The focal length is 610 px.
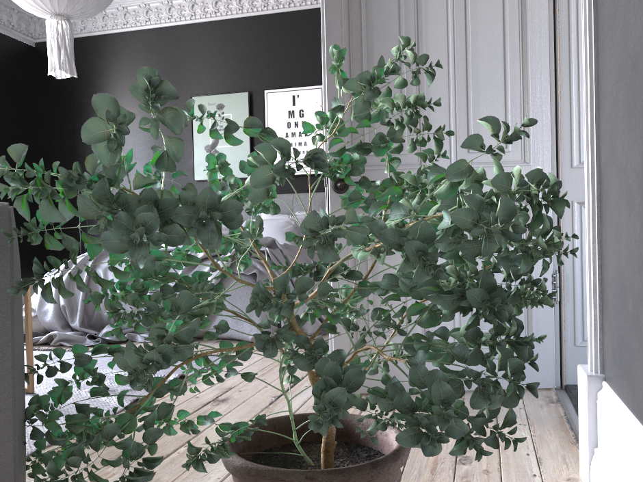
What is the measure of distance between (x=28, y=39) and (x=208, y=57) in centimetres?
260

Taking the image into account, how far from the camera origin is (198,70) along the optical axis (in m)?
7.75

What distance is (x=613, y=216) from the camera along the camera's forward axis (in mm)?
1529

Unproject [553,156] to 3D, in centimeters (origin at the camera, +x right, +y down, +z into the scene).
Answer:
(110, -40, 288)

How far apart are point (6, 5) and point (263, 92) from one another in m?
3.50

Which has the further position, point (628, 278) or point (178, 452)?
point (178, 452)

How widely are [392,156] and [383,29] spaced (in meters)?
0.60

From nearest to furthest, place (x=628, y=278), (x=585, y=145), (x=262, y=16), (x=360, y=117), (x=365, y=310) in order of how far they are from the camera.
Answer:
1. (x=360, y=117)
2. (x=365, y=310)
3. (x=628, y=278)
4. (x=585, y=145)
5. (x=262, y=16)

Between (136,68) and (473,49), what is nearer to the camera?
(473,49)

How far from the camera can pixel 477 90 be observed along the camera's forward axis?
9.40ft

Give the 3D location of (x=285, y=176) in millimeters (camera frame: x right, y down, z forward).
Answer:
(-42, -75, 706)

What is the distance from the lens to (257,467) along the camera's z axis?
1.06m

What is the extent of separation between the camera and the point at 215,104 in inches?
301

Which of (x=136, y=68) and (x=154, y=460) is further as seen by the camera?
(x=136, y=68)

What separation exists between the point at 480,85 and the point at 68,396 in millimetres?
2392

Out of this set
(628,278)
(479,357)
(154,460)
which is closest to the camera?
(479,357)

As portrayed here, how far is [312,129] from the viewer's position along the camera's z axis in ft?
3.79

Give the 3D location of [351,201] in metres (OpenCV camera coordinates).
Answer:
(0.06, -0.07, 1.12)

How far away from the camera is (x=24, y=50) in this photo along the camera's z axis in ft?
26.8

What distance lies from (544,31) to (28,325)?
288 centimetres

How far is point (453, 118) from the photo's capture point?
9.36 ft

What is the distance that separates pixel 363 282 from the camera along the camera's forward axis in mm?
1106

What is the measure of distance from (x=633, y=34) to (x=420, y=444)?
1038mm
